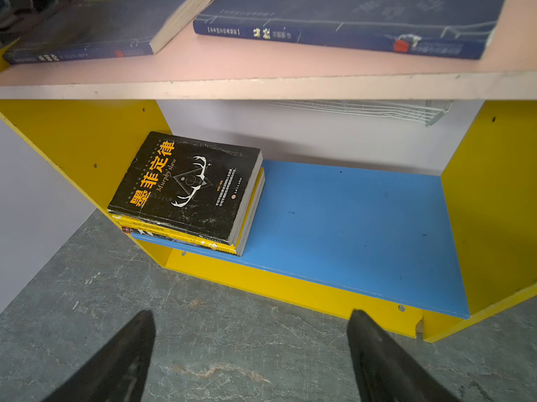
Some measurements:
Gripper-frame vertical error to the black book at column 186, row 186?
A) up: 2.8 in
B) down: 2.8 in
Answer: B)
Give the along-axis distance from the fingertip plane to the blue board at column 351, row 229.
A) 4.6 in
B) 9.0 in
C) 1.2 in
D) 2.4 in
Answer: B)
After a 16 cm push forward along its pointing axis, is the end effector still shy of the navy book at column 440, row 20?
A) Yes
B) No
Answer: B)
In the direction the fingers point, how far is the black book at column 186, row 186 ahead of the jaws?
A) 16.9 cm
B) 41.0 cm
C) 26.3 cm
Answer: C)
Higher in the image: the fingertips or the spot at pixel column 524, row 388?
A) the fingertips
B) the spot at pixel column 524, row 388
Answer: A)
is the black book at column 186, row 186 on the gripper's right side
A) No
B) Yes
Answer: A)
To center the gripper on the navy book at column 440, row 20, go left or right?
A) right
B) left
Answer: A)
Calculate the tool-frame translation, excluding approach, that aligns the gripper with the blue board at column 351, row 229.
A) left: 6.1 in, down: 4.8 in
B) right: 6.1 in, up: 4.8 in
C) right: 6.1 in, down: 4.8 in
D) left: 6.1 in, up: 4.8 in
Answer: C)
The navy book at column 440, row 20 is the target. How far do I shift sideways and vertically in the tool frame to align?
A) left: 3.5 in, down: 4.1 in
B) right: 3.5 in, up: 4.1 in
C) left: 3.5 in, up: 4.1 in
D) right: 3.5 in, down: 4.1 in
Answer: B)
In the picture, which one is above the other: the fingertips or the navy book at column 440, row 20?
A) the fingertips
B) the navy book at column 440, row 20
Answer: B)
